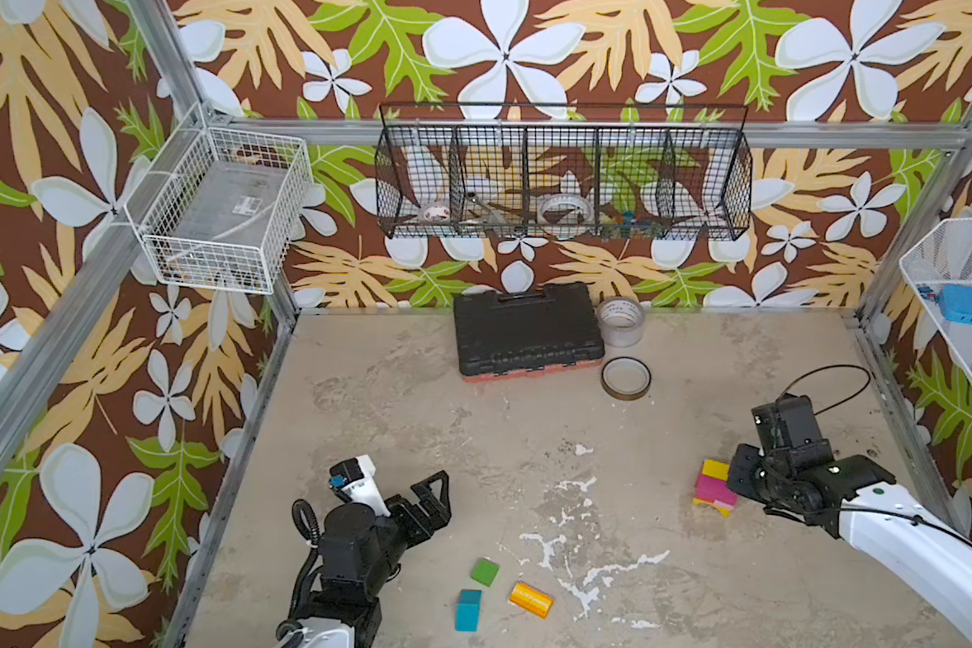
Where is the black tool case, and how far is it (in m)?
(496, 335), 1.137 m
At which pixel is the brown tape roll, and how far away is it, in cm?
(626, 378), 111.3 cm
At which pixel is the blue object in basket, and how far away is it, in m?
(966, 304), 0.872 m
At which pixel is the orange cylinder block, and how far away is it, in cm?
(527, 597), 85.4 cm
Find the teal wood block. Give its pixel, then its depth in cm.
(468, 602), 86.6 cm
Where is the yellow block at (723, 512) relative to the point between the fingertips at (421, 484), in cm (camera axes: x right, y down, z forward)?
45.6, 5.1, 5.1
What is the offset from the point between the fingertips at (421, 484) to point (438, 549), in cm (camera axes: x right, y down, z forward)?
1.7, 10.7, 4.5
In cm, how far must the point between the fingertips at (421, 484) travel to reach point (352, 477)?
13.2
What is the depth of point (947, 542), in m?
0.515
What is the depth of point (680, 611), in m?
0.864
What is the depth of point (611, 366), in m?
1.131
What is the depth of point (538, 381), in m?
1.110
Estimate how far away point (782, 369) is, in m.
1.145
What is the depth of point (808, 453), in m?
0.669
